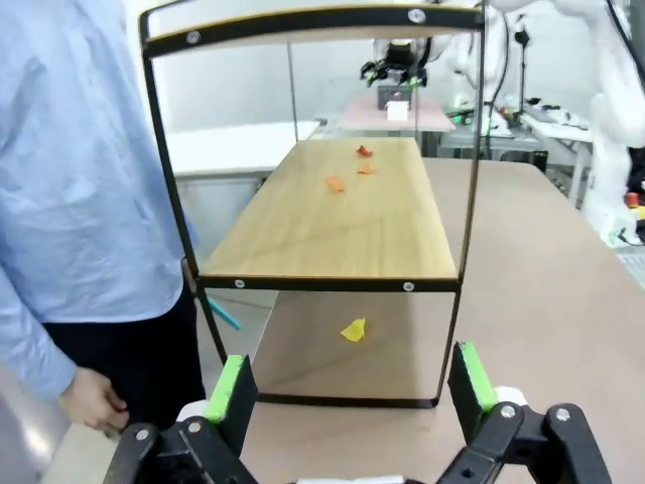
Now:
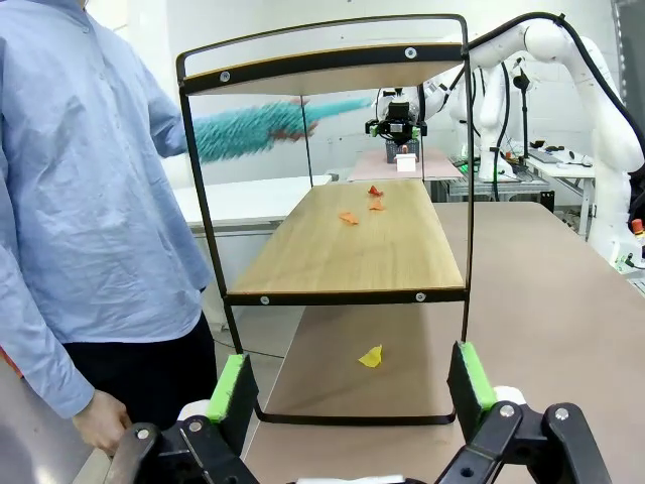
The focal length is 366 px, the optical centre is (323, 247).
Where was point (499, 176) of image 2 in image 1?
[492, 131]
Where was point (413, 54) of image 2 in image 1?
[419, 18]
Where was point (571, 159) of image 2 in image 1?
[567, 120]
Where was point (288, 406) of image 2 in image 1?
[268, 383]
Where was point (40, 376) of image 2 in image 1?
[19, 361]
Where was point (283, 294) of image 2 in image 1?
[260, 278]
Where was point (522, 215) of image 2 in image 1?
[516, 177]
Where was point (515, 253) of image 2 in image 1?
[507, 220]
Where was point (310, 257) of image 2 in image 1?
[291, 232]
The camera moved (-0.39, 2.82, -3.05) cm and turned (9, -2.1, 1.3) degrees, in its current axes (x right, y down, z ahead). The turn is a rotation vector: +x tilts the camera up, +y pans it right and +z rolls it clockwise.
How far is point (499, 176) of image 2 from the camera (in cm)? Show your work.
Same point in image 1: (492, 131)
Lens distortion: too large to triangulate
Depth ≈ 181.4 cm
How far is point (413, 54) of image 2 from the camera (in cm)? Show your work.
Same point in image 1: (419, 18)
Lens distortion: too large to triangulate
Depth ≈ 20.8 cm
